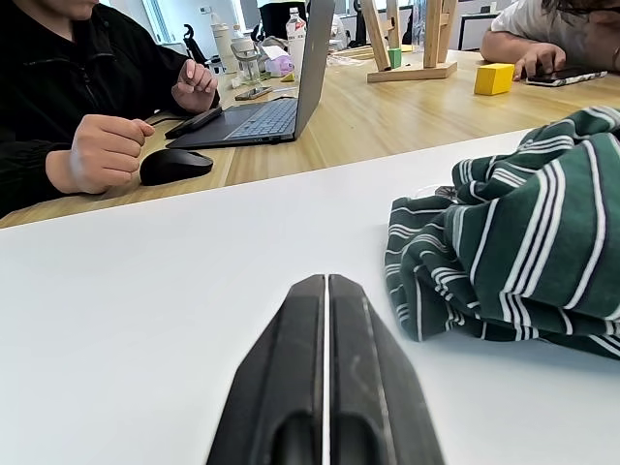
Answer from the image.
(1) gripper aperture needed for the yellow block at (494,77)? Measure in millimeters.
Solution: Looks like 64 millimeters.
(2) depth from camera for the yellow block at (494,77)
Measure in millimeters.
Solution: Somewhere near 527 millimeters.
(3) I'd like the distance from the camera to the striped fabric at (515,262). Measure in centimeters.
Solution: Roughly 12.2 centimeters.
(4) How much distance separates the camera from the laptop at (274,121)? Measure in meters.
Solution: Roughly 0.554 meters from the viewpoint.
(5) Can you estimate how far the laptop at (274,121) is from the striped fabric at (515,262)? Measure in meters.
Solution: I'd say 0.525 meters.
